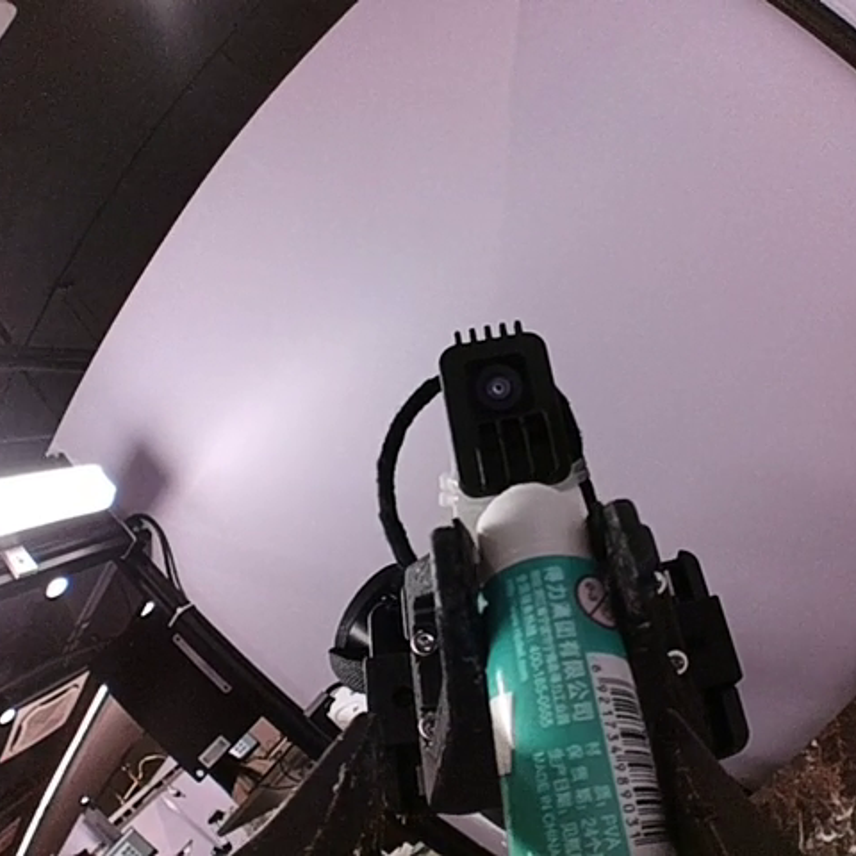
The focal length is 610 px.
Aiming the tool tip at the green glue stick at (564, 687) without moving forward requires 0.7 cm to the right and 1.9 cm up.
